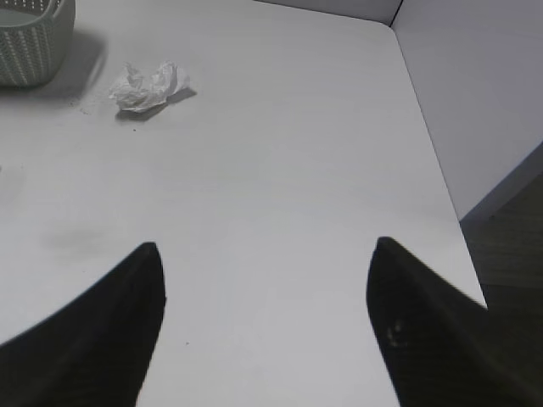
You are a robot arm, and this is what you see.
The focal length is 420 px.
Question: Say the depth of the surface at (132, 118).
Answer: about 47.1cm

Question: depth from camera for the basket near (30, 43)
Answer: about 41.5cm

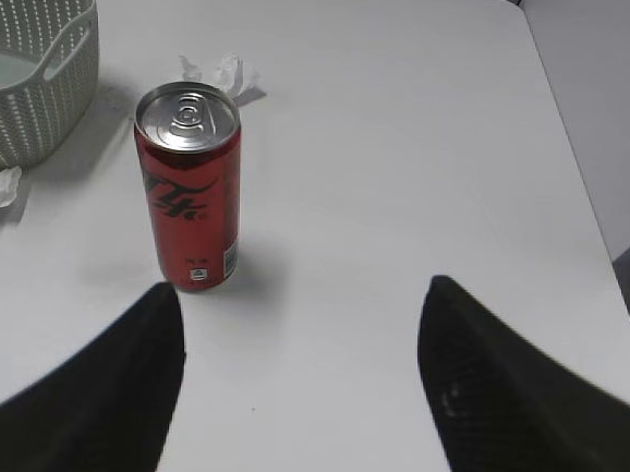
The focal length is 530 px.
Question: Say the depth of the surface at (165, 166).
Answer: about 27.6cm

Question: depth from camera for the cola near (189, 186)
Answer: about 28.8cm

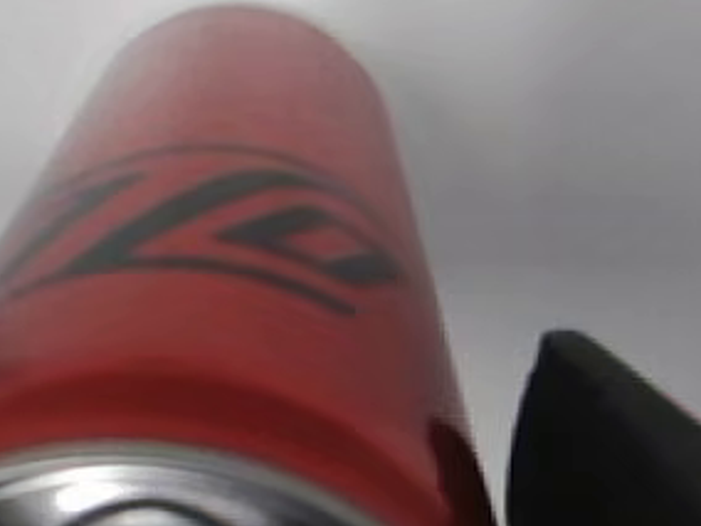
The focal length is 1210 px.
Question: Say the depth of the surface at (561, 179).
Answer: about 23.1cm

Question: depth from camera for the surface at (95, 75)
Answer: about 22.2cm

